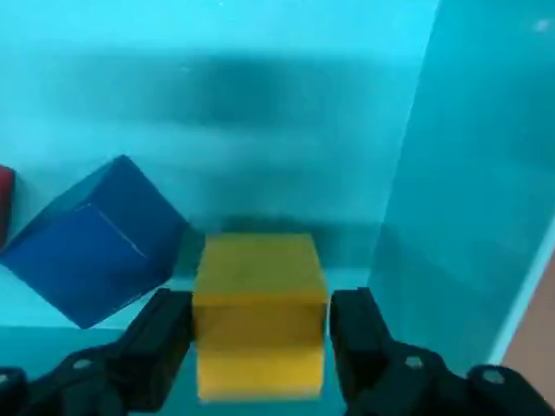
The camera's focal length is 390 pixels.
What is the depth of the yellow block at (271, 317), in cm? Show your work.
True size ≈ 4.6 cm
Edges: (193, 317), (324, 317)
Apparent size = 324 - 193 = 131 px
Depth = focal length × true size / apparent size = 390 × 4.6 / 131 = 13.7 cm
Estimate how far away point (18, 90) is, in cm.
17.4
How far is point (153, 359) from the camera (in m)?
0.102
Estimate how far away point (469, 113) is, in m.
0.151
